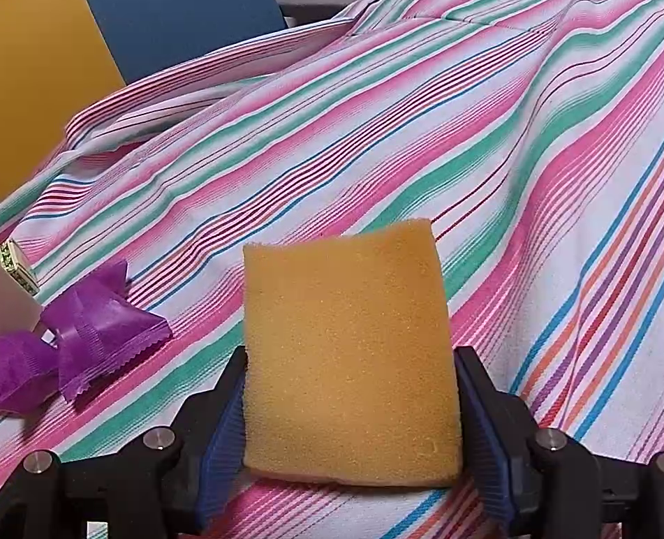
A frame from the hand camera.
<question>Does the flat orange foam sponge near (350, 354) or point (584, 35) sit farther from the camera?</question>
<answer>point (584, 35)</answer>
<question>Between the flat orange foam sponge near (350, 354) and point (10, 394), what's the distance? A rough figure will do.</question>
<answer>15 cm</answer>
<question>Find the depth of point (463, 24). A rough figure will do.</question>
<answer>36 cm</answer>
<question>I want to know how far point (470, 128) is from the camera. A rough figure will do.</question>
<answer>22 cm</answer>
<question>Can you measure point (470, 128) to point (588, 18)? A rough figure will do.</question>
<answer>22 cm</answer>
<question>Which is the more distant of point (348, 365) and point (234, 89)?</question>
<answer>point (234, 89)</answer>
<question>How much depth separates point (10, 394) from point (588, 18)? A rough figure will do.</question>
<answer>14 cm</answer>
